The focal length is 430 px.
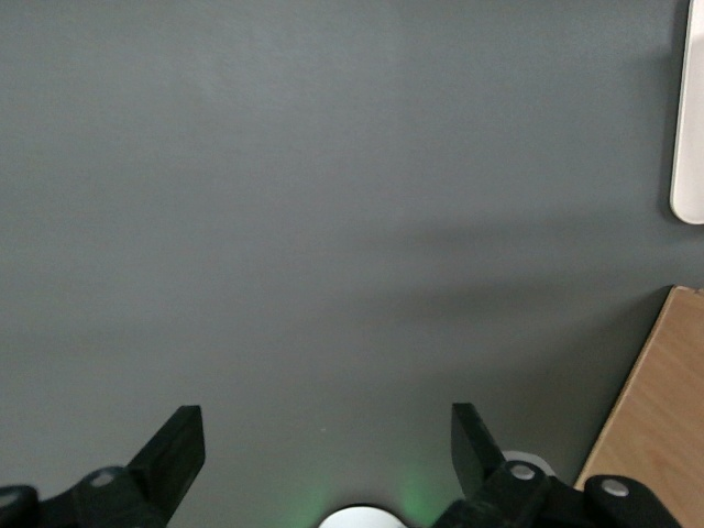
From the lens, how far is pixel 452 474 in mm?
642

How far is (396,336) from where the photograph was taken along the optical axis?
0.571 meters

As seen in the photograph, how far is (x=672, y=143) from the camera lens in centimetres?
48.1

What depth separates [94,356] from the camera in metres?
0.598

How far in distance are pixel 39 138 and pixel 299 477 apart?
578 mm

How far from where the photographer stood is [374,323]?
1.858ft

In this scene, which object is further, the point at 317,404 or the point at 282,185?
the point at 317,404

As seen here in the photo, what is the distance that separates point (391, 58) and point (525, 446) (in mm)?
554

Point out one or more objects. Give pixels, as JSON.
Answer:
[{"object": "tray", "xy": [691, 132]}]

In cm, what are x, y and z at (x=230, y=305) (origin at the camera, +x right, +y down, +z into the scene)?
(-16.5, 4.7, 56.5)

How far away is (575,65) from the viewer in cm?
46.0

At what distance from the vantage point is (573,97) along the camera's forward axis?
470 millimetres

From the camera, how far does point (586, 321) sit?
55.3 cm

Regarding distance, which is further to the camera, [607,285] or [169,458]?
[607,285]

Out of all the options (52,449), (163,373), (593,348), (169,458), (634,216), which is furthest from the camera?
(52,449)

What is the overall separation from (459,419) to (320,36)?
0.448 m

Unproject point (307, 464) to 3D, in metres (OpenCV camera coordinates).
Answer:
(-0.072, 0.296, 0.645)

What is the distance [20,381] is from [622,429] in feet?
2.749
